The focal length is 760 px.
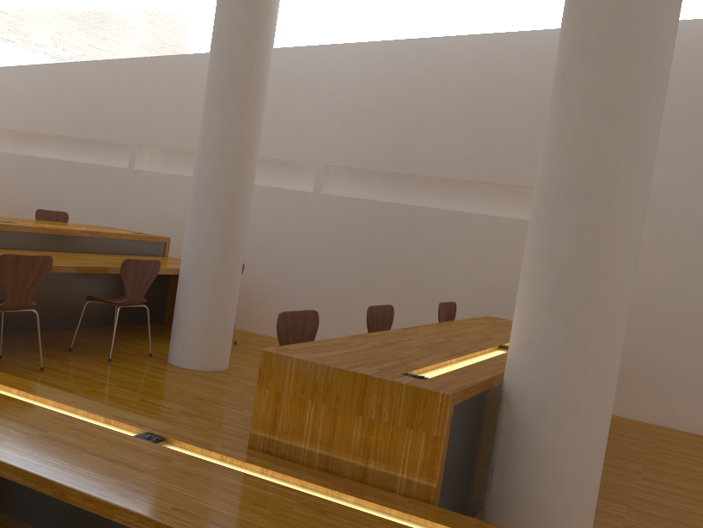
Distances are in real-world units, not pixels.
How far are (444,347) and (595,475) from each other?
3.22 feet

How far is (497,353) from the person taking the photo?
3875 millimetres

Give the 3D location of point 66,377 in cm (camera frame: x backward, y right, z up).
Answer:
(-444, -166, -67)

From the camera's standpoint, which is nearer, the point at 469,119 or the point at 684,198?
the point at 684,198

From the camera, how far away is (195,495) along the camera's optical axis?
232 cm

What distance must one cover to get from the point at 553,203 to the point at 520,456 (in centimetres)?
96

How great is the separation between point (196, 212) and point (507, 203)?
2.67m

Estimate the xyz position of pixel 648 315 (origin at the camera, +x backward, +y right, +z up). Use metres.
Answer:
(-5.70, 2.22, -0.38)

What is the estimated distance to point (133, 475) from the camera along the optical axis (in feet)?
7.91

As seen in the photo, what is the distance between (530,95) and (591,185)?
139 inches

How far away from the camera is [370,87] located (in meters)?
6.73

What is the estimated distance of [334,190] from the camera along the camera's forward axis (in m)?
7.10

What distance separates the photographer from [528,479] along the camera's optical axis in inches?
113

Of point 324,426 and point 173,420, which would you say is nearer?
point 324,426

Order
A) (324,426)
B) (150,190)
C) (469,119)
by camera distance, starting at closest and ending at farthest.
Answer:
(324,426)
(469,119)
(150,190)

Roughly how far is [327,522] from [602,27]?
77.7 inches

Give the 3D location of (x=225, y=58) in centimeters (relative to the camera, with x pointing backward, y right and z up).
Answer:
(-510, -84, 137)

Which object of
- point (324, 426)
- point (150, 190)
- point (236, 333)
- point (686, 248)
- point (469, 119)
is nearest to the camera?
point (324, 426)

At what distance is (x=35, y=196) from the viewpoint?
8451 mm

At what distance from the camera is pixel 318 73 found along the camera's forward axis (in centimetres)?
695

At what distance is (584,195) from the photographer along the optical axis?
9.17ft

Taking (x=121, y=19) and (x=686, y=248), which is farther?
(x=121, y=19)

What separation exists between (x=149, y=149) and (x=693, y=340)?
5520 mm
